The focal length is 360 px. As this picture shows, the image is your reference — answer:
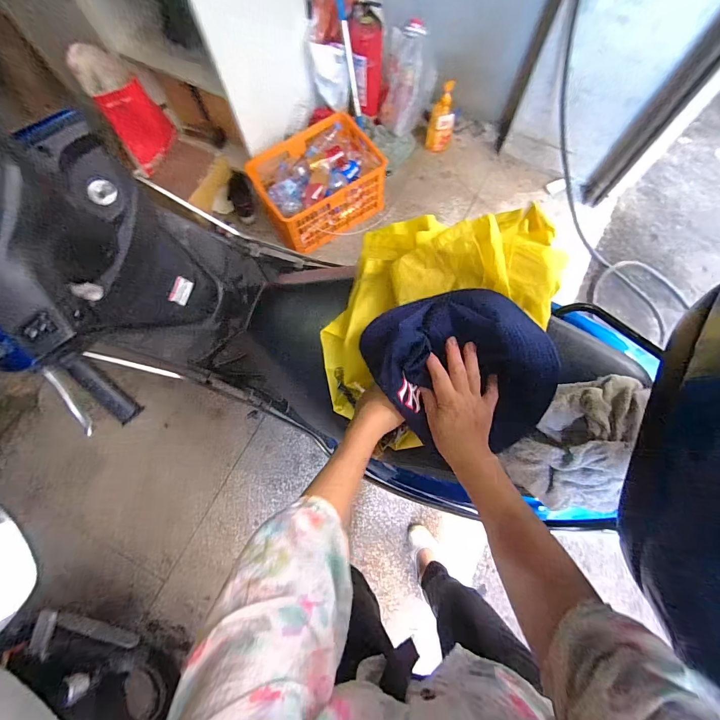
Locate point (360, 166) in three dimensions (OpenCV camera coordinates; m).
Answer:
(0.001, -0.735, 1.352)

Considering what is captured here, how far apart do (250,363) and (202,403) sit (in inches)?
14.96

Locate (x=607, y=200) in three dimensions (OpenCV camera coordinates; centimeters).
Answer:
(97.5, -62.6, 140.3)

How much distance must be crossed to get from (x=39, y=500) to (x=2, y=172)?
1251 millimetres

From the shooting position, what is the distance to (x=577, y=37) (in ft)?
3.355

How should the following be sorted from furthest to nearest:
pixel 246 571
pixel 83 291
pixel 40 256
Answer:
1. pixel 83 291
2. pixel 40 256
3. pixel 246 571

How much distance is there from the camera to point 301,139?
136.4cm

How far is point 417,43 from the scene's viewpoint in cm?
129.8

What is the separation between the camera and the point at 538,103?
1.255 metres

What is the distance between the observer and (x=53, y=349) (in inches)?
16.91

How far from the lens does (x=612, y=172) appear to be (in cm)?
128.4

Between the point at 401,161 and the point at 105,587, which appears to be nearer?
the point at 105,587

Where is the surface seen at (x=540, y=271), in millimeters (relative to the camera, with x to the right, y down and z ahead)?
(236, -116, 467)

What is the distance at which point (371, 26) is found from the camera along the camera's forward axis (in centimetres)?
125.0

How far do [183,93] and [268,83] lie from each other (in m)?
0.337

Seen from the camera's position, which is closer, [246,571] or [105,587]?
[246,571]

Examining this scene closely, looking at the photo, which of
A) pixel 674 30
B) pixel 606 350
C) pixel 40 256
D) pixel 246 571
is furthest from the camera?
pixel 674 30

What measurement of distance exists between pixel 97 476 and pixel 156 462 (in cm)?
19.9

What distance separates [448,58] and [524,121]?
0.428 meters

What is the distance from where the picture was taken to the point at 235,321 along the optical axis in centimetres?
110.0

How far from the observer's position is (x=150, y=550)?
1185mm

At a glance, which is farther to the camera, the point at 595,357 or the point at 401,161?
the point at 401,161

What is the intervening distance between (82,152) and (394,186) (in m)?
1.120
